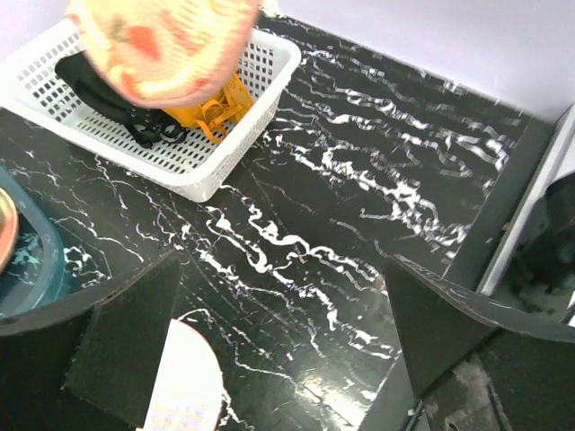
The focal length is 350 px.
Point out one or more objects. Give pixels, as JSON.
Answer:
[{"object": "basket", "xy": [216, 175]}]

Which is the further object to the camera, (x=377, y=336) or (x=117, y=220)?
(x=117, y=220)

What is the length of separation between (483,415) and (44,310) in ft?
0.349

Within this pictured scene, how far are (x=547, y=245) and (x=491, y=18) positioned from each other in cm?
37.4

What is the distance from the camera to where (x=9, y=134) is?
0.536 metres

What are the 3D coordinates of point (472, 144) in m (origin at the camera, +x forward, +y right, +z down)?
(0.506, 0.267, -0.109)

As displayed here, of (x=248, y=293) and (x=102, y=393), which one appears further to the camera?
(x=248, y=293)

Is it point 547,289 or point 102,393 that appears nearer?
point 102,393

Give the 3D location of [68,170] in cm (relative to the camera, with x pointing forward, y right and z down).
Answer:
(49.7, -31.5, -7.0)

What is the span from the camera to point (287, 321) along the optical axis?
382 millimetres

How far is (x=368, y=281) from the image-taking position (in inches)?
15.89

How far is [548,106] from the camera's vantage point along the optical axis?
0.552 meters

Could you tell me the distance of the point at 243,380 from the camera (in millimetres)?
353

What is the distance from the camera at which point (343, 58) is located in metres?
0.610

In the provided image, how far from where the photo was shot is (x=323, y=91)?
1.864ft

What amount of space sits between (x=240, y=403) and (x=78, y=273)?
0.808 feet

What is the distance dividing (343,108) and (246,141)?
0.585 ft

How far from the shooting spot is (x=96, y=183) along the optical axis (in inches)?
19.05
